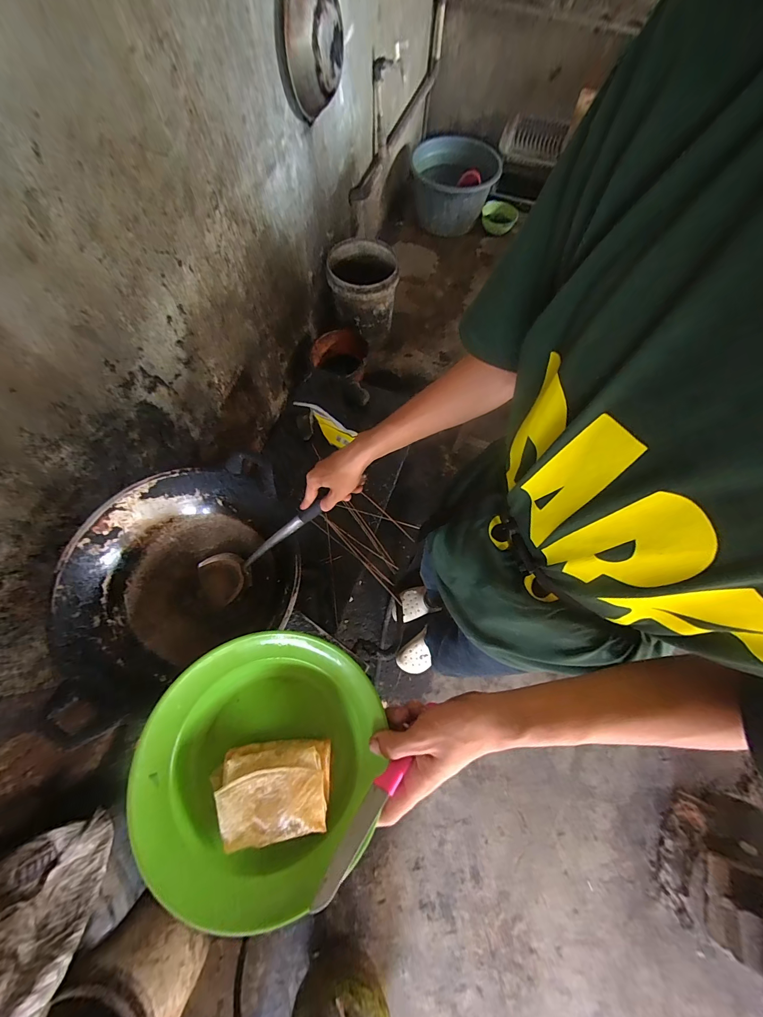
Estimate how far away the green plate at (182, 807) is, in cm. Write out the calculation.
Edge pixels: (255, 634), (255, 936)
Actual size ~ 28.0 cm
Size in pixels = 936 - 634 = 302 px
Focal length ~ 340 px
Depth = focal length * actual size / size in pixels = 340 * 28.0 / 302 = 31.5 cm
